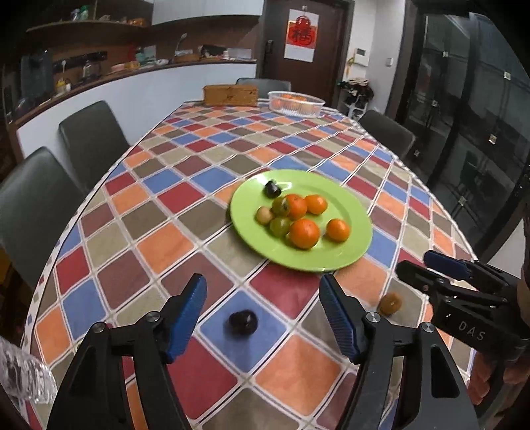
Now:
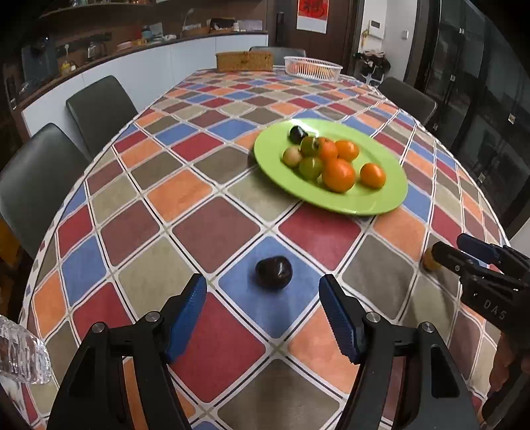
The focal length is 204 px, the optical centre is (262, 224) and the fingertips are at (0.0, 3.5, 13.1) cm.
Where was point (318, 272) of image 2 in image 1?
[280, 321]
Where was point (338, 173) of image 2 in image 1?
[303, 233]
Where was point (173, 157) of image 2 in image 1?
[159, 209]
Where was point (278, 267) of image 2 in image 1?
[246, 318]
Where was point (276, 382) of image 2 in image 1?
[246, 406]
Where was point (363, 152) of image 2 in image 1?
[332, 203]
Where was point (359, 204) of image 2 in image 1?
[321, 260]
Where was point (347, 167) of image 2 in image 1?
[312, 227]
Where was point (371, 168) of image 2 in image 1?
[336, 223]
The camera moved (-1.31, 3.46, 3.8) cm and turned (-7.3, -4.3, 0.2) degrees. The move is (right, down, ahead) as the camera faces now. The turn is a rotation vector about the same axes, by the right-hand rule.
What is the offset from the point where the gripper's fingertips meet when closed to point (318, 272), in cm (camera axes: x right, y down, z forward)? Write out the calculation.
Match in image 1: (280, 321)
Lens distortion: small
Without the rotation = (280, 321) rotated by (7.3, 4.3, -0.2) degrees = (295, 291)
Parallax in x = 295 - 318 = -23 px
Pixels from centre = 295 - 262 = 33 px
Depth = (focal length * move right - pixels from centre * move ahead) / parallax = (204 * (-1.31) - 33 * 3.8) / (-23) = (-267.24 - 125.4) / (-23) = -392.64 / (-23) = 17.1 cm
Right of the camera ≈ 4.8 cm
Down from the camera ≈ 4.2 cm
From the fingertips = (right, down, depth) - fingertips = (4.8, 4.2, 17.1) - (0.0, 3.5, 13.1) = (4.8, 0.7, 4.0) cm
Between the fingers? no
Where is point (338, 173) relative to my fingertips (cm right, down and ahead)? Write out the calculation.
Match in image 1: (303, 233)
Lens distortion: too large to triangulate
Depth ≈ 20.1 cm
Right of the camera ≈ 8.0 cm
Down from the camera ≈ -5.4 cm
From the fingertips = (right, down, depth) - fingertips = (8.0, -5.4, 20.1) - (0.0, 3.5, 13.1) = (8.0, -8.9, 7.0) cm
Between the fingers? no
